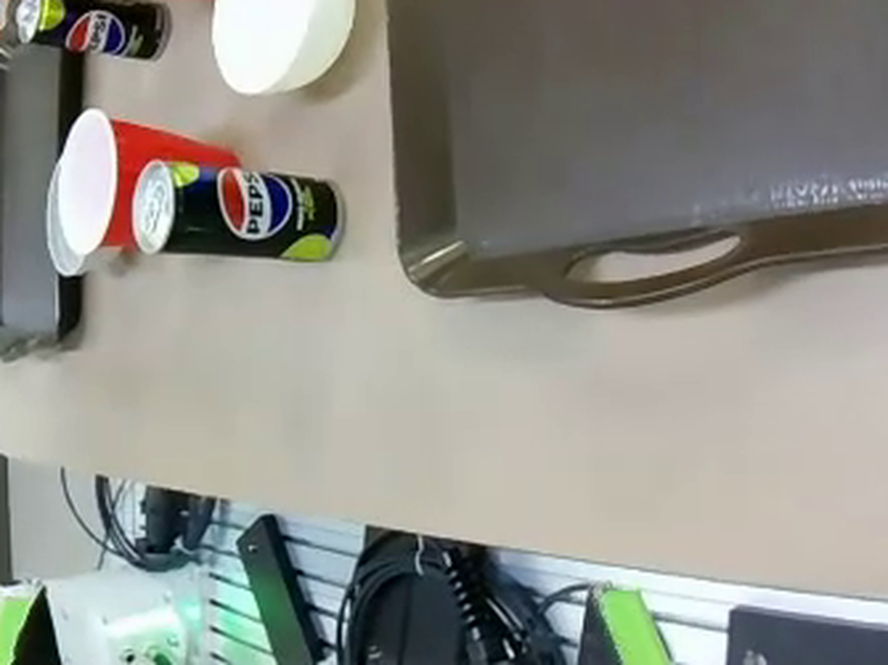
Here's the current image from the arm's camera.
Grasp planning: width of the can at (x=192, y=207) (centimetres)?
approx. 4.8 centimetres

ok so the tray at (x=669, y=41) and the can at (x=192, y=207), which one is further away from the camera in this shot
the can

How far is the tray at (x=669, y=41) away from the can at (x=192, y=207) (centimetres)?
approx. 26.0 centimetres

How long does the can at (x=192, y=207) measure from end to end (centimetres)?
approx. 12.2 centimetres

